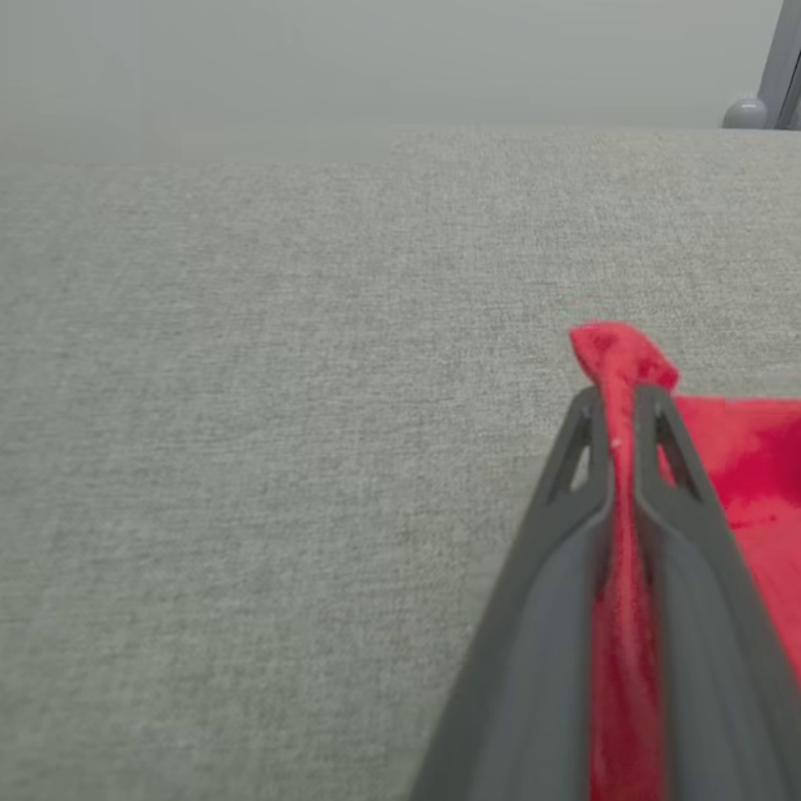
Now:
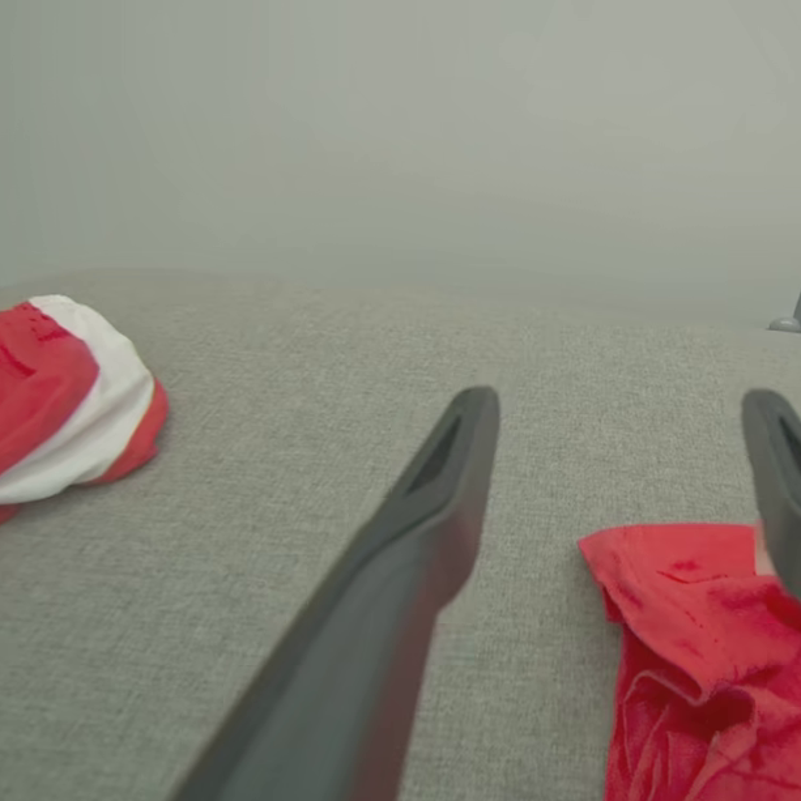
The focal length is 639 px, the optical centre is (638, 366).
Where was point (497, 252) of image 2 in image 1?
[352, 43]
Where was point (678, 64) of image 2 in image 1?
out of view
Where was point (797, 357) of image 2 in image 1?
[795, 176]
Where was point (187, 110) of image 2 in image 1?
out of view
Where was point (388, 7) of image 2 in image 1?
out of view
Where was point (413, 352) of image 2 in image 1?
[161, 253]
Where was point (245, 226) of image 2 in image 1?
out of view
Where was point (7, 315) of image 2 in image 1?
out of view
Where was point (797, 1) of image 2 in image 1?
out of view
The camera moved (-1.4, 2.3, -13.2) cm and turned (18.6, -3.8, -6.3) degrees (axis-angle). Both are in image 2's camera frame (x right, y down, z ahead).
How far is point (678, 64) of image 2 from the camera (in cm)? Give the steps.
Same point in image 1: out of view, so can't triangulate
Estimated depth ≈ 59.6 cm
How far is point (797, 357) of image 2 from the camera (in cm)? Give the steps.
Same point in image 1: (795, 176)
Lens distortion: small
Without the rotation = (795, 176) rotated by (-18.6, 3.8, 6.3) degrees = (843, 407)
Shift in y = 407 − 357 = 50 px
Pixels from centre = 407 − 366 = 41 px
Depth = (focal length × move down − pixels from centre × move ahead) / shift = (639 × 2.3 − 41 × (-13.2)) / 50 = (1469.7 − (-541.2)) / 50 = 2010.9 / 50 = 40.2 cm
